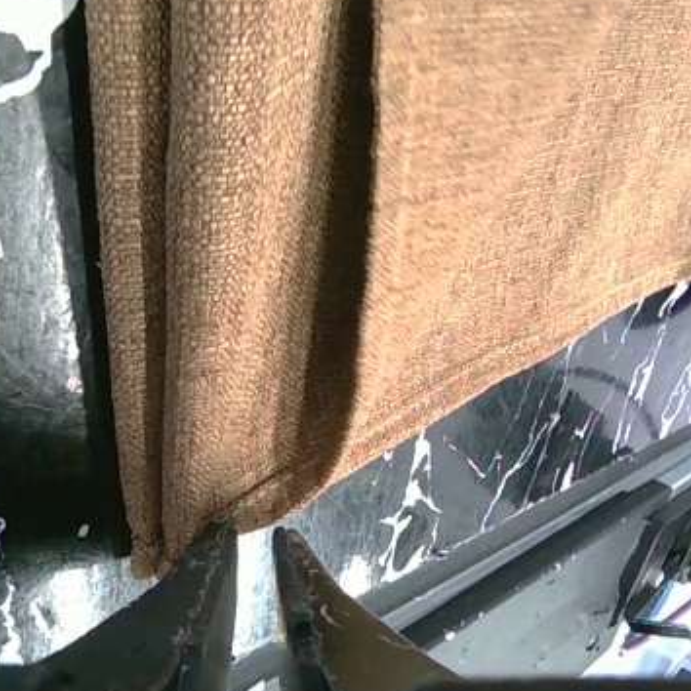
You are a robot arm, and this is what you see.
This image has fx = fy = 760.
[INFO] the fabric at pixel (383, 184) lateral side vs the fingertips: right
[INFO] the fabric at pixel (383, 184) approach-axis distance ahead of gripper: 4 cm
